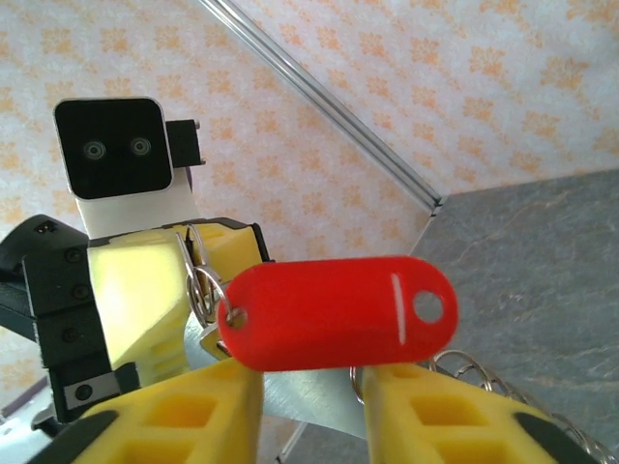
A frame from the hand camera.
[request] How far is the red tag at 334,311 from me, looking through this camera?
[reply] I'd estimate 0.07 meters.
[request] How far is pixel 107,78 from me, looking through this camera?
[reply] I'd estimate 0.69 meters.
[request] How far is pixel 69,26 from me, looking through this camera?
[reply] I'd estimate 0.67 meters.
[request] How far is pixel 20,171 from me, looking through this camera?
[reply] I'd estimate 0.65 meters.
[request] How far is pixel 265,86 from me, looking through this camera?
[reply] I'd estimate 0.79 meters.
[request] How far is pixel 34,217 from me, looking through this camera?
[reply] I'd estimate 0.22 meters.
